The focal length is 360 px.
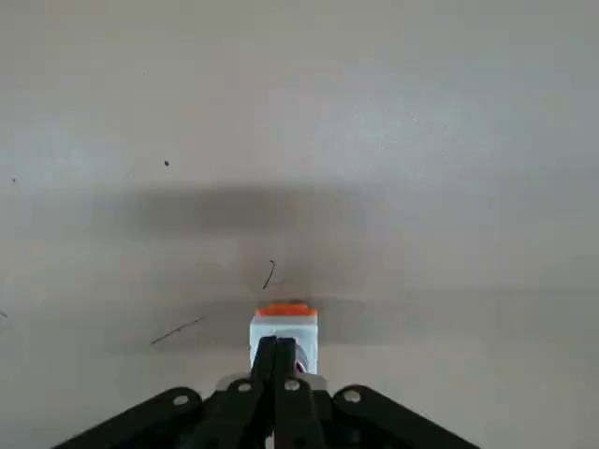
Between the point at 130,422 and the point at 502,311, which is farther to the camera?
the point at 502,311

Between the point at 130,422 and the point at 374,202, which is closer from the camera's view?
the point at 130,422

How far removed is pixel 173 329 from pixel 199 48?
7.24 inches

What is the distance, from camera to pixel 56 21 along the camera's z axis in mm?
223

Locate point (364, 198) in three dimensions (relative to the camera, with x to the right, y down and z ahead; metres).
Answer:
(0.040, -0.017, 0.230)

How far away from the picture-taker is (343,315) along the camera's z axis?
0.789ft

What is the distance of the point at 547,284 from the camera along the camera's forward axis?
0.763 feet

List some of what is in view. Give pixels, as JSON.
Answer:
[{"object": "red switch", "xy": [283, 335]}]

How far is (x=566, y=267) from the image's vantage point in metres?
0.231

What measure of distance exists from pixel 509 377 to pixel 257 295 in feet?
0.584

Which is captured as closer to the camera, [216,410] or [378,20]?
[216,410]

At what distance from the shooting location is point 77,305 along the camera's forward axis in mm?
247

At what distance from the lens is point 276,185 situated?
23.1 cm

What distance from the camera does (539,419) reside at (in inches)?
9.64

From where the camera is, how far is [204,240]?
0.780 feet

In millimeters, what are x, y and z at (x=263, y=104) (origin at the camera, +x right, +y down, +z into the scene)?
(-23, -76, 225)

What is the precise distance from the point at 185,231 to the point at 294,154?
8.7 cm

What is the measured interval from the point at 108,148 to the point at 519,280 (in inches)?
11.00
